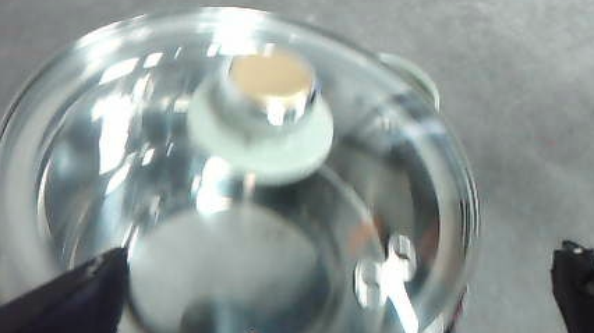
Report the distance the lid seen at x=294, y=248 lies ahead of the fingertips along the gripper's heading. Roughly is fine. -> 28 centimeters.
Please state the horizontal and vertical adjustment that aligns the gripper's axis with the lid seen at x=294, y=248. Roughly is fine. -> Left 3 centimeters and down 16 centimeters.
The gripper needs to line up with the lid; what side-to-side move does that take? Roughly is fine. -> Left 3 centimeters.
